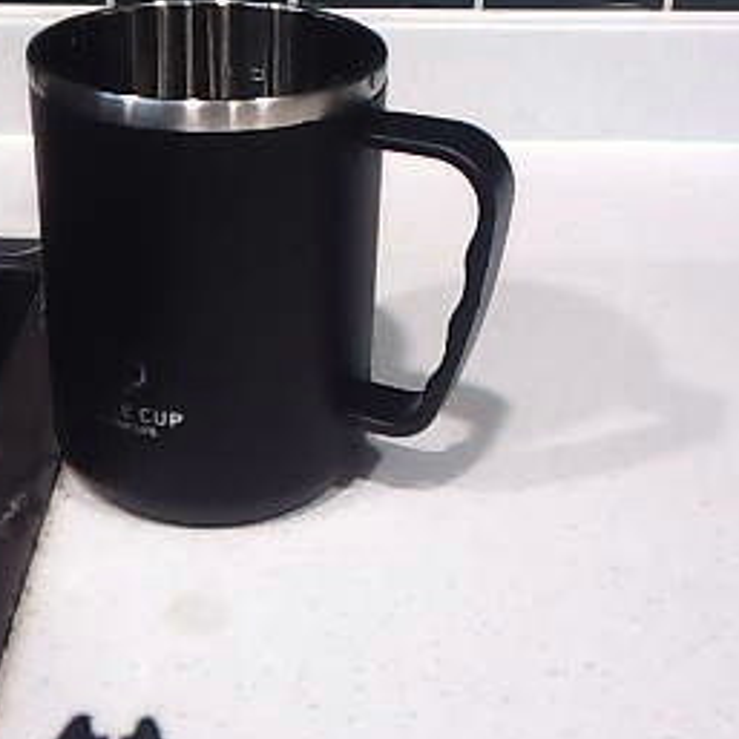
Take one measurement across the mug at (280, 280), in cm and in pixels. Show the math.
Actual size ≈ 13.0 cm
Opposite edges: (261, 5), (296, 504)
Size in the image = √((296 - 261)² + (504 - 5)²) = 500 px
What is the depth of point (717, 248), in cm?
46.4
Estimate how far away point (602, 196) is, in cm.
50.6
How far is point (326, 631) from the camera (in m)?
0.288
